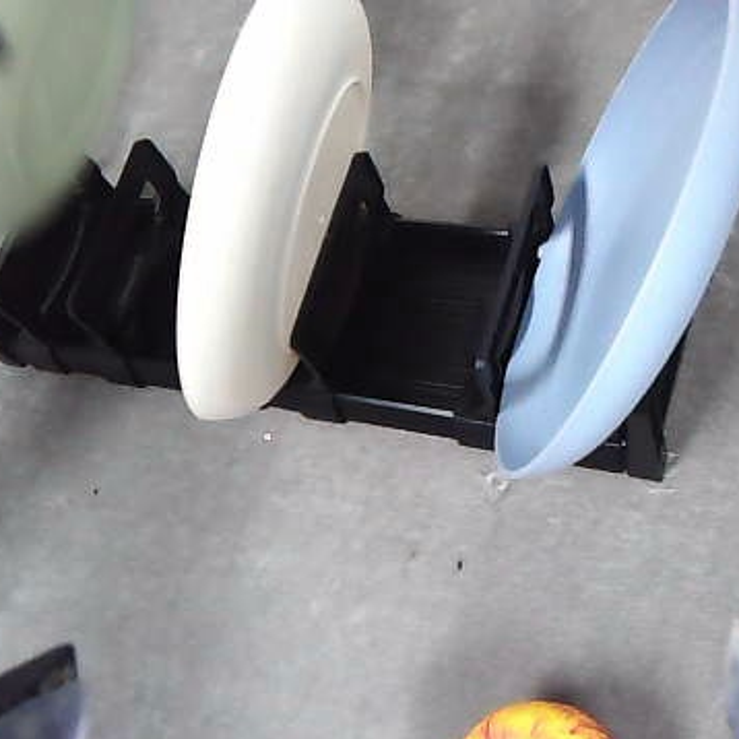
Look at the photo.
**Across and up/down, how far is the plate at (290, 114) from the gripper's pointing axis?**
43 millimeters to the left and 78 millimeters up

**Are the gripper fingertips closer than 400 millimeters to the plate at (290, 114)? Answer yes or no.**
Yes

